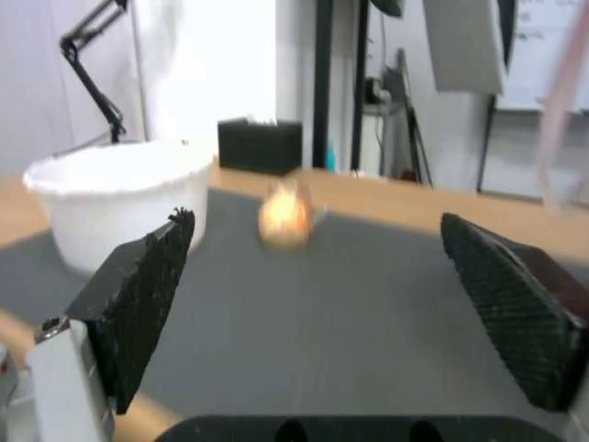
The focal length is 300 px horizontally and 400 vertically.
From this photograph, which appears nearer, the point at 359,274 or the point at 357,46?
the point at 359,274

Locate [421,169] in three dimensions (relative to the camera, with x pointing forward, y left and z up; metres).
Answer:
(2.877, -1.202, 0.357)

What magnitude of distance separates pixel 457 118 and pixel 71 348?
122.48 inches

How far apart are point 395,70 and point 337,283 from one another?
8.318ft

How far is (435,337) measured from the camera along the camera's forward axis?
0.304 meters

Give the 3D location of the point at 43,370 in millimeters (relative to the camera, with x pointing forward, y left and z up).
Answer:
(61, 52, -23)

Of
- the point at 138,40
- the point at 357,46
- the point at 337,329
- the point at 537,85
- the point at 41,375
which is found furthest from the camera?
the point at 537,85

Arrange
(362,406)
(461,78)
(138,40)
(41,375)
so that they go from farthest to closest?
(461,78) > (138,40) > (362,406) > (41,375)

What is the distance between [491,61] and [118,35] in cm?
161.0

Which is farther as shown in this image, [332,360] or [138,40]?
[138,40]

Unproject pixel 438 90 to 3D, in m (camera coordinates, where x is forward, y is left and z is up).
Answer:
(1.911, -0.913, 0.617)

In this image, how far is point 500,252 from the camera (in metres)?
0.091

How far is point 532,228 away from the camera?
1.713 feet

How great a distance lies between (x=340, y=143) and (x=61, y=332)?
145.2cm

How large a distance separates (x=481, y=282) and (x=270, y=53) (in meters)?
0.842

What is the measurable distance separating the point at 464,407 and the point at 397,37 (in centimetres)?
298.0

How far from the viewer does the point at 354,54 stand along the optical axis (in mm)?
1422

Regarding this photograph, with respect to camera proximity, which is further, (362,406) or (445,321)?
(445,321)

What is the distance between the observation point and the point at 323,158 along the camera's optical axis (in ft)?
3.299

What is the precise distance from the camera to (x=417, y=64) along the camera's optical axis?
274.2 centimetres

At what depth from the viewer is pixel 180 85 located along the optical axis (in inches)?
39.19

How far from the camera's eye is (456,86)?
1.741m

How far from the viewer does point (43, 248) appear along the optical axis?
1.456 feet
